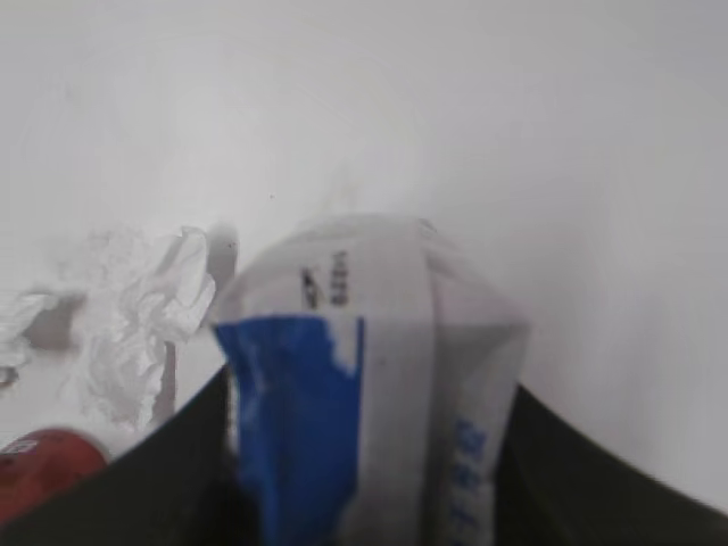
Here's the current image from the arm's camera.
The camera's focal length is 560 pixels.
Next: depth of the surface at 79,287 minus depth of the surface at 217,411. [m] Digits only.
0.185
How far back from the lens is the surface at 523,31, in m? Digits only.
0.269
Measure the surface at 79,287 to the surface at 217,411, straight line. [m] Digits only.
0.218
Give me the range from the camera to the surface at 253,125. [m] Digits only.
0.268
So is the surface at 643,272 further from the camera than 0.15 m, would you say? Return a boolean.
True
Looking at this photo, what's the depth of the surface at 554,129, in m? Digits only.
0.274
What's the z-distance of the surface at 145,84 from the camera, in m? Digits only.
0.264
